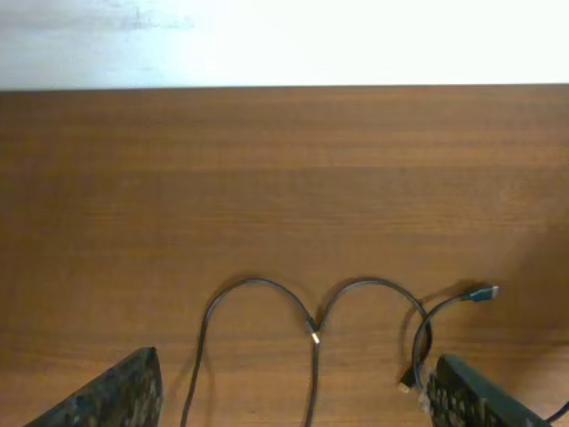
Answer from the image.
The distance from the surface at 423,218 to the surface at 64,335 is 49.2 cm.
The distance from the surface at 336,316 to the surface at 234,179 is 24.2 cm.
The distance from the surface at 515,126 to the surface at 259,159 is 39.4 cm.
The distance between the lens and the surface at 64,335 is 56.8 cm.
